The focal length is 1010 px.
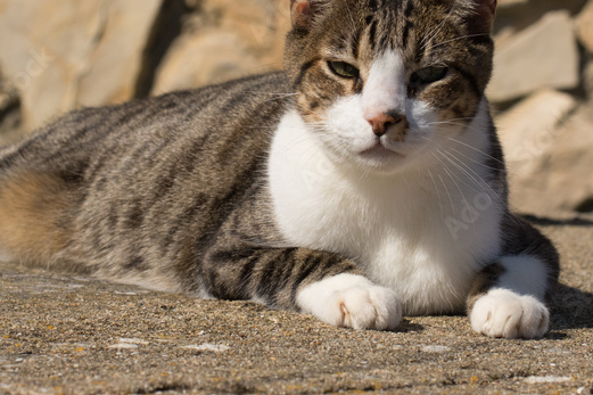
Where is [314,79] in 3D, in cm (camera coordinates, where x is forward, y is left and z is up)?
(240, -4, 28)

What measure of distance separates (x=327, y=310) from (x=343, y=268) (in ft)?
0.58

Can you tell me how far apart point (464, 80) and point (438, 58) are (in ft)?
0.32

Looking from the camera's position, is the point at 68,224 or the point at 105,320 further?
the point at 68,224

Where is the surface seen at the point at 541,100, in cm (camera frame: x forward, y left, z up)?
(424, -101, 40)

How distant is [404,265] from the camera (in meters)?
2.34

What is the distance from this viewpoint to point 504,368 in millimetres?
1786

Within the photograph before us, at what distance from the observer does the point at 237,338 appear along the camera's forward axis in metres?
2.01

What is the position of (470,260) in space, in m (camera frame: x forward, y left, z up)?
(2.37, -0.40, -0.14)

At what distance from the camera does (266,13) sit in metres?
4.38

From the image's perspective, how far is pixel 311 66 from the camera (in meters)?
2.43

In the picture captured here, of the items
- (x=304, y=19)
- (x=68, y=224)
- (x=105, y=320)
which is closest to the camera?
(x=105, y=320)

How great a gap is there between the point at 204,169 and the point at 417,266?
2.67ft

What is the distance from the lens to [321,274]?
7.59 feet

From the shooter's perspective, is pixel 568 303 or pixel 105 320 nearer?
pixel 105 320

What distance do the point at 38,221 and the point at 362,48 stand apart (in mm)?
1280

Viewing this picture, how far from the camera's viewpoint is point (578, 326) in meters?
2.25

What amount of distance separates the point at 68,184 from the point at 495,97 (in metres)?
1.98

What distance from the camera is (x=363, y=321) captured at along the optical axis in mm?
2119

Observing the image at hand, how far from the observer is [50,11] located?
457cm

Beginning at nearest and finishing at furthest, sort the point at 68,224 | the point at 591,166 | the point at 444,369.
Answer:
the point at 444,369, the point at 68,224, the point at 591,166

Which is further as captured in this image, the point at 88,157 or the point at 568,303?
the point at 88,157

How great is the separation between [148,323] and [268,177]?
0.64m
